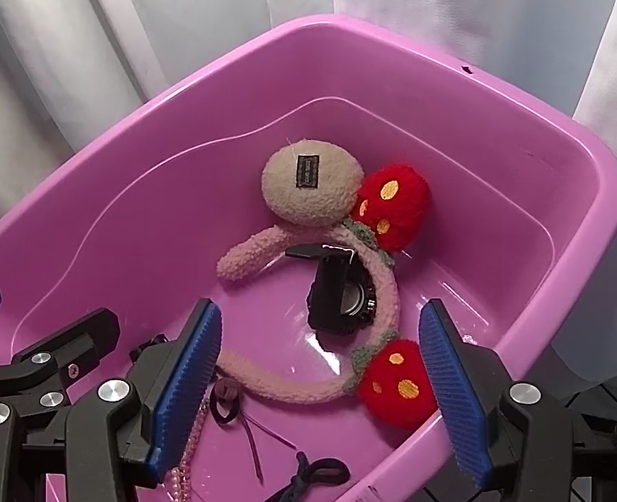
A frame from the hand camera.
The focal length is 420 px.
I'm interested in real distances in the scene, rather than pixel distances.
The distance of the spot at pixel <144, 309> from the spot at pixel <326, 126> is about 0.214 meters.
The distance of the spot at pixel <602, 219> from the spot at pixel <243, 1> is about 0.403 meters.
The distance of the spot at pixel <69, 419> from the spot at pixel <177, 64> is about 0.419 meters.
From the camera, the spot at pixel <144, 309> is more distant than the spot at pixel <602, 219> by 0.193 meters.
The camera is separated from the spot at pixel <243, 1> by 0.391 meters.
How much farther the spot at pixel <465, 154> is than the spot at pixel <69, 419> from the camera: 0.171 meters.
